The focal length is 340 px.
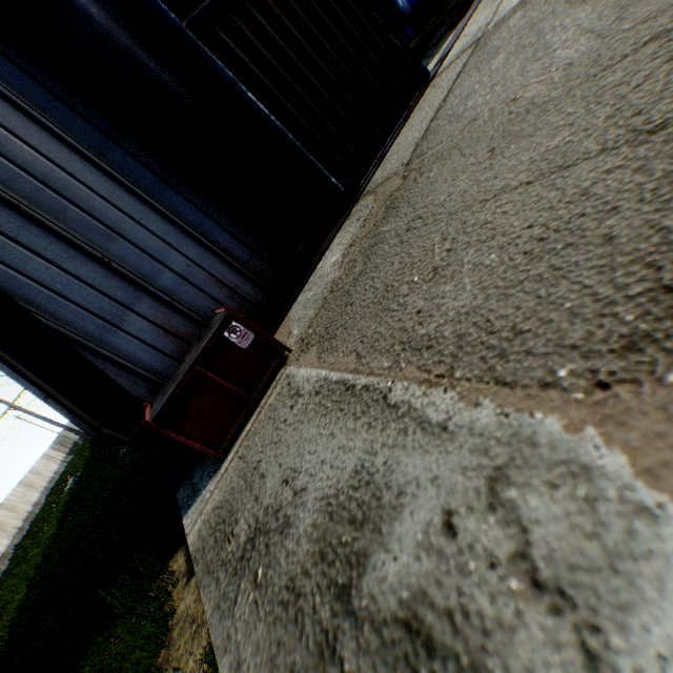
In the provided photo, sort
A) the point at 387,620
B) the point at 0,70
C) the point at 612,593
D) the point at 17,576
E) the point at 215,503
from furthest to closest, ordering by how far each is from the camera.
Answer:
the point at 17,576
the point at 0,70
the point at 215,503
the point at 387,620
the point at 612,593

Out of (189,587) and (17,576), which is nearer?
(189,587)

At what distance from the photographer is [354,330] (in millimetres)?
4160

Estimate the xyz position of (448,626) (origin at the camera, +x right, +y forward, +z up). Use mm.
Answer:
(548, 1646, -1417)

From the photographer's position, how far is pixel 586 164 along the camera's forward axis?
9.04 ft

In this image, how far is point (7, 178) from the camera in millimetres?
4965

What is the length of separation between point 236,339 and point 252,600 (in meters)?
3.17

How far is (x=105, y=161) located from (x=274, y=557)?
642cm

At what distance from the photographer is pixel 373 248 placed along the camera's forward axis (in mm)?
5254

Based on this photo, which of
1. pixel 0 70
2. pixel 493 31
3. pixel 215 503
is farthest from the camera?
pixel 493 31

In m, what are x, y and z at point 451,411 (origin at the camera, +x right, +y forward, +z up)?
(0.81, 2.36, -0.53)

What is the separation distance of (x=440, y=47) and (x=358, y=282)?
10.9m

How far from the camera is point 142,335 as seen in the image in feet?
19.0

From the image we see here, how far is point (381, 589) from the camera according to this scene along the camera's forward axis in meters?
2.01

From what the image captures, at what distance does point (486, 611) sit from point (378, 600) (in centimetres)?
68

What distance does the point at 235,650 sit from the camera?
8.61 feet

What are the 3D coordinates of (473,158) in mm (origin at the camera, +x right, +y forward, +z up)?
(1795, 4402, 2332)

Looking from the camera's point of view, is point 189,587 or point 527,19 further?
point 527,19

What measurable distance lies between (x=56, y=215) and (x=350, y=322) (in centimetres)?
494

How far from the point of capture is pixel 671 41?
2.82 m

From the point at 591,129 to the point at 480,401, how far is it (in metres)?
2.68

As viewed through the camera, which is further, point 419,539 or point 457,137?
point 457,137

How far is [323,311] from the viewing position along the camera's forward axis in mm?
5344
